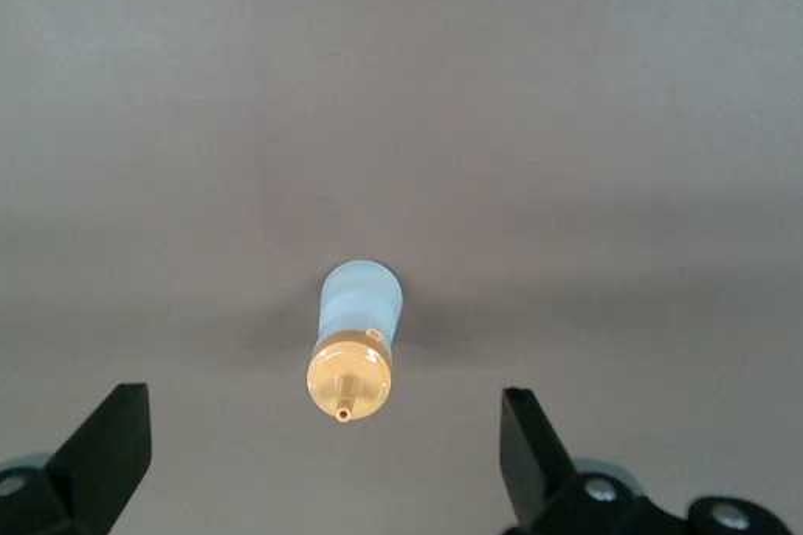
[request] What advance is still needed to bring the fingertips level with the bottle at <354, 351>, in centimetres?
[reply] Around 20.0 centimetres.
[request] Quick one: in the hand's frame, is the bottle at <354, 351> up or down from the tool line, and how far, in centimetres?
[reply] Down: 6.8 centimetres.
